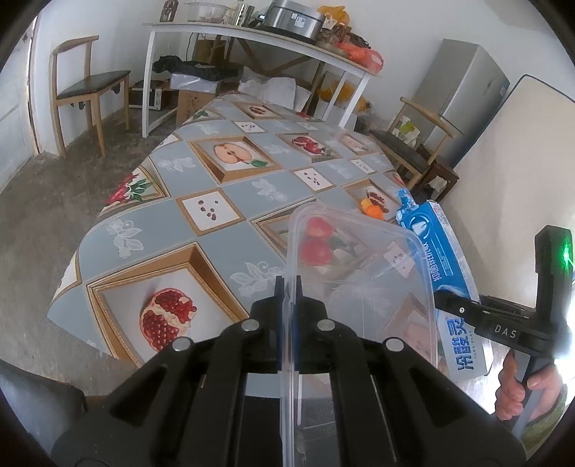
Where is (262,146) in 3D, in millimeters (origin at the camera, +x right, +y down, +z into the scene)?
(-53, -165, 420)

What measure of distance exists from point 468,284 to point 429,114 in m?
1.457

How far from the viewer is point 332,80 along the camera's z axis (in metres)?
1.799

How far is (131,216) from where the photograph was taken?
0.210 m

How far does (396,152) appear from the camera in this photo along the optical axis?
3.529 ft

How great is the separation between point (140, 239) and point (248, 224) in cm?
13.2

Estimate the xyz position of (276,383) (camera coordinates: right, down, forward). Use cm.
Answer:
(-1.0, 13.6, 15.8)

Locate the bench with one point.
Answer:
(95,86)

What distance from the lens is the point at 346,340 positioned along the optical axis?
0.069m

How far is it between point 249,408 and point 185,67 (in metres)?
1.401

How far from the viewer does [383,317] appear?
0.161 meters

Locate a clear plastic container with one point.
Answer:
(359, 273)

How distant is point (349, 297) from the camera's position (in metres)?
0.171

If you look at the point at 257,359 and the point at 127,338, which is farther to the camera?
the point at 127,338

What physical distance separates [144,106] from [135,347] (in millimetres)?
1337

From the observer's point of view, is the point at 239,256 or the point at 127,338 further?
the point at 239,256

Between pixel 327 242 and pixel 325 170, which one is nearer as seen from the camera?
pixel 327 242

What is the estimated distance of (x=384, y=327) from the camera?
0.515ft

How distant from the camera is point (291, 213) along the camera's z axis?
312 millimetres
